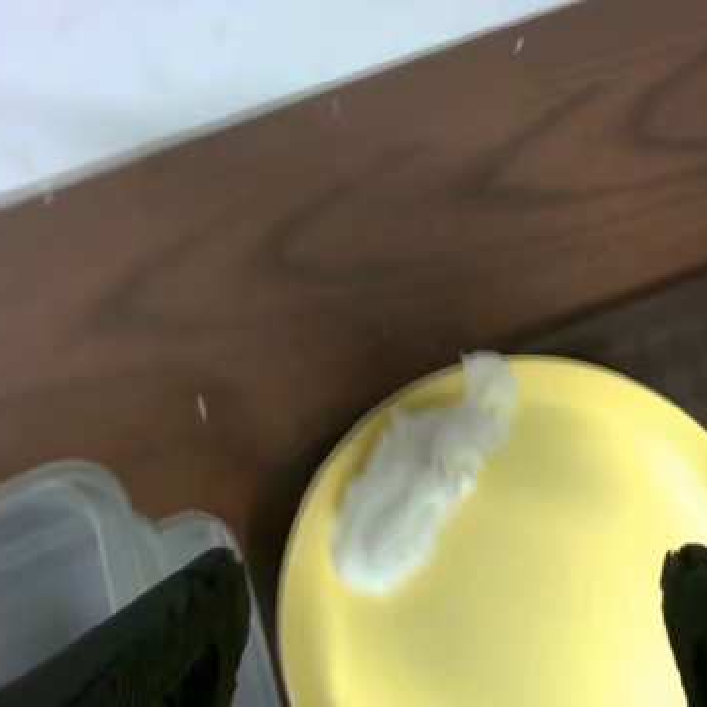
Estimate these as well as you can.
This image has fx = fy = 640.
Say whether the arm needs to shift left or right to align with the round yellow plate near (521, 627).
right
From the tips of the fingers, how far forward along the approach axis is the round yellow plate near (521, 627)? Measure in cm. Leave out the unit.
10.2
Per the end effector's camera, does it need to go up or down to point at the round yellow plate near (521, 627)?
down
